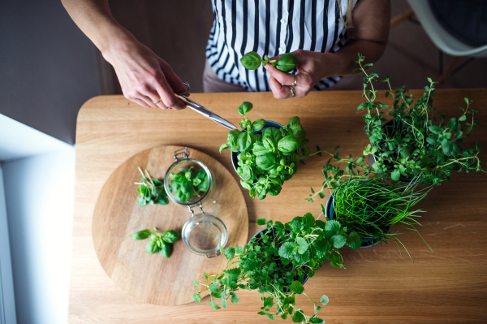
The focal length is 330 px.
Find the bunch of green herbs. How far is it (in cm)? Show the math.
Pixel: (415, 135)
Edges: (362, 94), (482, 170)
Span in pixels = sqrt((482 - 362)**2 + (170 - 94)**2) = 142 px
True span ~ 24.0 cm
Distance = focal length * true span / span in pixels = 330 * 24.0 / 142 = 55.8 cm
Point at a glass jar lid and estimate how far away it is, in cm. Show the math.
Pixel: (204, 235)
Edges: (183, 228), (226, 240)
Span in pixels = sqrt((226 - 183)**2 + (240 - 228)**2) = 45 px
True span ~ 9.3 cm
Distance = focal length * true span / span in pixels = 330 * 9.3 / 45 = 68.2 cm
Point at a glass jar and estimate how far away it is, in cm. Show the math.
Pixel: (192, 197)
Edges: (178, 149), (212, 257)
Span in pixels = sqrt((212 - 178)**2 + (257 - 149)**2) = 113 px
True span ~ 22.6 cm
Distance = focal length * true span / span in pixels = 330 * 22.6 / 113 = 66.0 cm
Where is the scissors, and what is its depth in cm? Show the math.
Pixel: (203, 109)
Edges: (174, 92), (236, 128)
Span in pixels = sqrt((236 - 174)**2 + (128 - 92)**2) = 72 px
True span ~ 13.6 cm
Distance = focal length * true span / span in pixels = 330 * 13.6 / 72 = 62.3 cm
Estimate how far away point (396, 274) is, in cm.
65.6
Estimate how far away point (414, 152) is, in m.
0.553
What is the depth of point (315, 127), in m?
0.708
